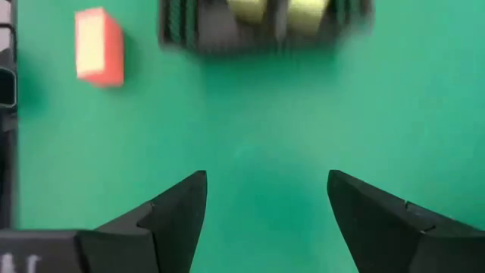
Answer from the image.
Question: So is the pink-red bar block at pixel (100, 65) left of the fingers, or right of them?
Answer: Left

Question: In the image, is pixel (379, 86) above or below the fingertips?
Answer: Above

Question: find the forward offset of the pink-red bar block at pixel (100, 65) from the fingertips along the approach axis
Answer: 129 mm

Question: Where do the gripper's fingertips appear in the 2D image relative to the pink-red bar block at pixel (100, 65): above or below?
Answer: Below

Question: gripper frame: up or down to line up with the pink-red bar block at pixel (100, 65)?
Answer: Up

